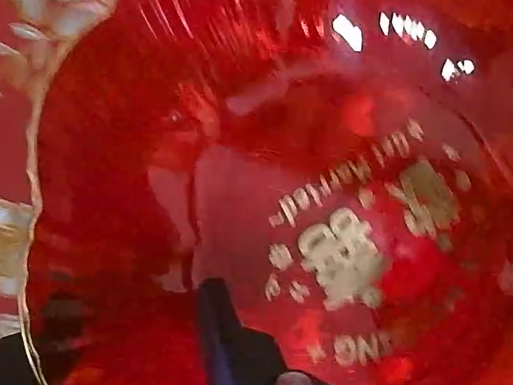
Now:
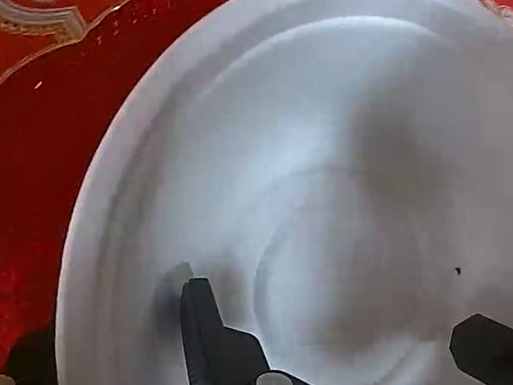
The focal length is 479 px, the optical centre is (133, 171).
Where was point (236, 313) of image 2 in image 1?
out of view
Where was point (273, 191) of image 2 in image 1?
out of view
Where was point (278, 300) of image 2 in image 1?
out of view
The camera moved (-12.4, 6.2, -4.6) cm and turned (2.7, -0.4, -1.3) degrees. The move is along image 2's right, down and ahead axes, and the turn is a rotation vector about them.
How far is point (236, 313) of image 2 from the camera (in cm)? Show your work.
In image 1: out of view, so can't triangulate
Depth ≈ 13.2 cm
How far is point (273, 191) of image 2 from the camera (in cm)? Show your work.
In image 1: out of view, so can't triangulate
Depth ≈ 13.6 cm
